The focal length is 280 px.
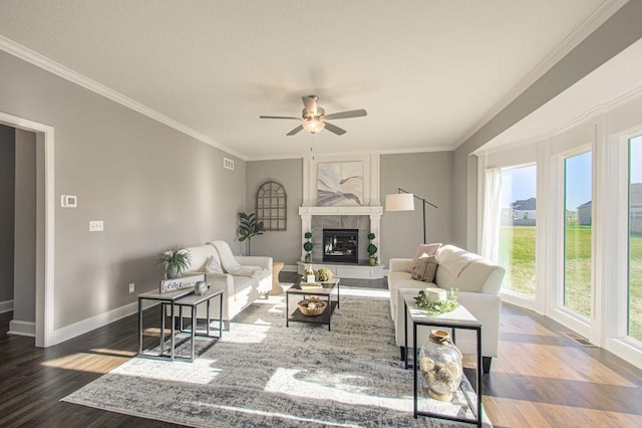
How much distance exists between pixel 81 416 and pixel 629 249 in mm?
4751

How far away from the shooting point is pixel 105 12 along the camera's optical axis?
204 centimetres

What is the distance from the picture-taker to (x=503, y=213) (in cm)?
453

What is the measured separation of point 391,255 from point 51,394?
5.46 m

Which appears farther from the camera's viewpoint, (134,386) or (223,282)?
(223,282)

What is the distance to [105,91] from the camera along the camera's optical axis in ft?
10.7

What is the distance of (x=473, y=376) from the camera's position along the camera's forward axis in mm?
2305

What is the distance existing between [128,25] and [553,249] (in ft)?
17.1

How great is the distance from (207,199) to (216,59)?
10.2ft

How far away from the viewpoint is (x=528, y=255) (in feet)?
13.7

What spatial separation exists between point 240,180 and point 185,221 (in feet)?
7.16

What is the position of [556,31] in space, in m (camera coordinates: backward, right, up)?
(-2.21, 1.86, 1.44)

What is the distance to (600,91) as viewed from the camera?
8.03 feet

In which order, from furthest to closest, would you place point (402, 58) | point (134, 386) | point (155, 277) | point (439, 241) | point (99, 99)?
point (439, 241) > point (155, 277) > point (99, 99) > point (402, 58) > point (134, 386)

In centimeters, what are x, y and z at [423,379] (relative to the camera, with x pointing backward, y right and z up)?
(-214, 79, -126)

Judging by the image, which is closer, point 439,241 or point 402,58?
point 402,58

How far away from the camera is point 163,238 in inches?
164

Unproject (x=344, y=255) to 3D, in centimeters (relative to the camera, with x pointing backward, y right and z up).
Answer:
(-639, 54, -95)

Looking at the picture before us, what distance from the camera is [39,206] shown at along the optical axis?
8.96 feet

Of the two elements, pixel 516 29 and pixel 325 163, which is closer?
pixel 516 29

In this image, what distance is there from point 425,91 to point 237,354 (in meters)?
3.49

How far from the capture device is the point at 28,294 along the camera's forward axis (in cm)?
300

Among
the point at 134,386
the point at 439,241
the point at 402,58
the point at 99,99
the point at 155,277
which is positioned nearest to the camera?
the point at 134,386
